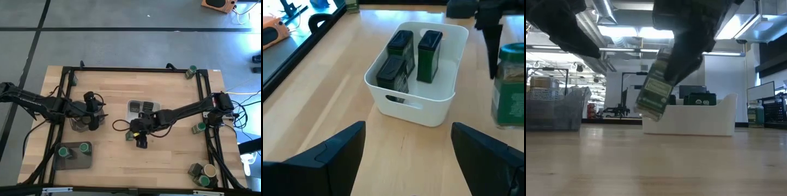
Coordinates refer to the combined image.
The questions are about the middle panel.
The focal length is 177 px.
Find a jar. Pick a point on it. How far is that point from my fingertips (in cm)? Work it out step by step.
Where the fingertips would meet: at (407, 130), depth: about 11.0 cm
Jar: at (518, 89), depth: about 20.4 cm
Ahead = object depth - fingertip depth = 20.4 - 11.0 = 9.4 cm
Right of the fingertips: about 14.0 cm
Down from the fingertips: about -3.1 cm
Straight-line distance = sqrt(ahead^2 + right^2 + down^2) = sqrt(9.4^2 + 14.0^2 + (-3.1)^2) = 17.1 cm
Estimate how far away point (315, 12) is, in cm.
281.2
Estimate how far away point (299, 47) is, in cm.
46.8
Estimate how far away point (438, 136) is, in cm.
28.6
